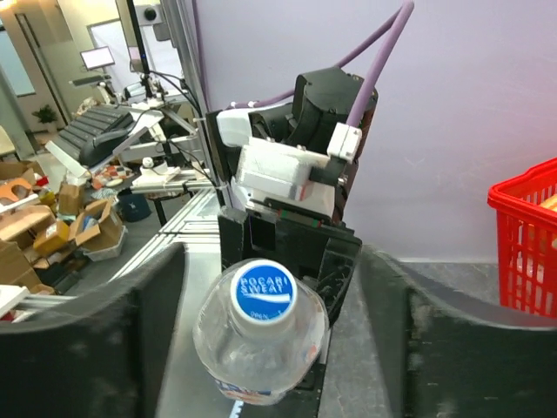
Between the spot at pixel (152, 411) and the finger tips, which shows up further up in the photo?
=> the finger tips
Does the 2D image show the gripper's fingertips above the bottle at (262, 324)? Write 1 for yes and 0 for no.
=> 1
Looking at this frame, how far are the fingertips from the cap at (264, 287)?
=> 0.017 m
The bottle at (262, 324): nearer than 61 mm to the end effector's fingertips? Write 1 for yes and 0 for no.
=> 1
